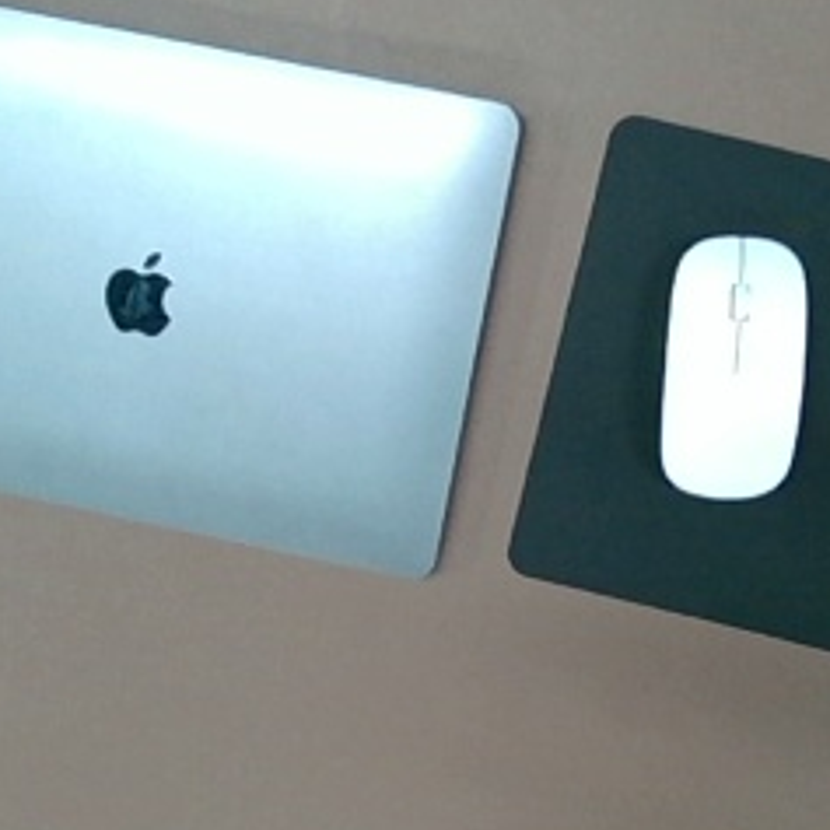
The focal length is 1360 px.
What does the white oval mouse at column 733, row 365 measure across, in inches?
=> 2.3in wide.
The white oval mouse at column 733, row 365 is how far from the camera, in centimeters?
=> The white oval mouse at column 733, row 365 sits about 56.6cm away.
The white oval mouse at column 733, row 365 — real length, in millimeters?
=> Probably 113mm.
